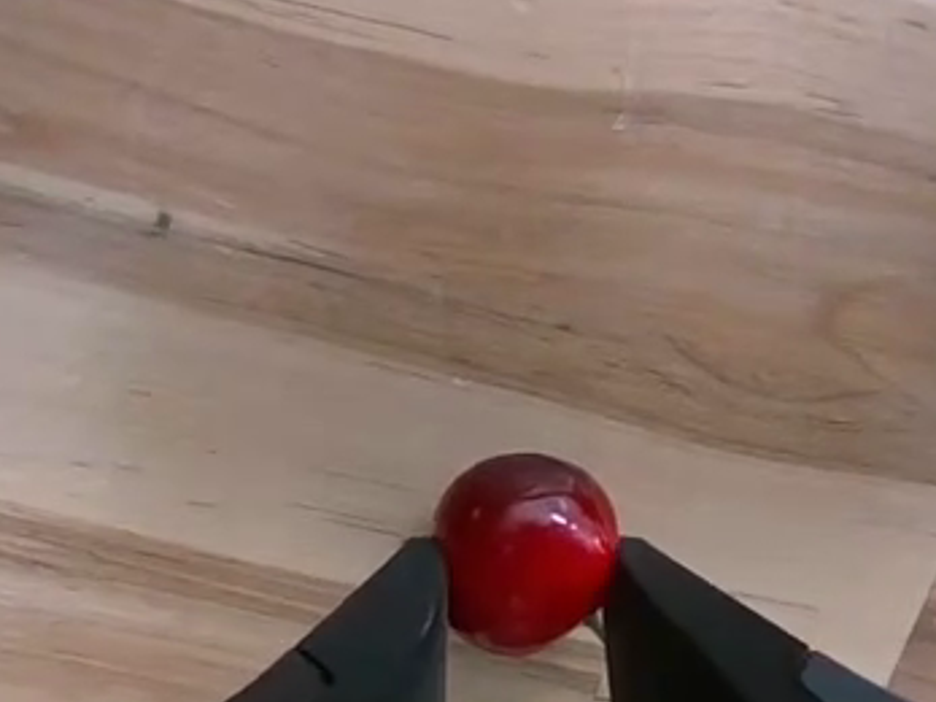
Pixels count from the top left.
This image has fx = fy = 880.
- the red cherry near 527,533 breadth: 0.020 m.
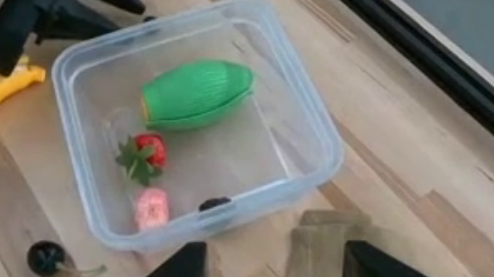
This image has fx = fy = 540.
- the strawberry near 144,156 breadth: 0.037 m.
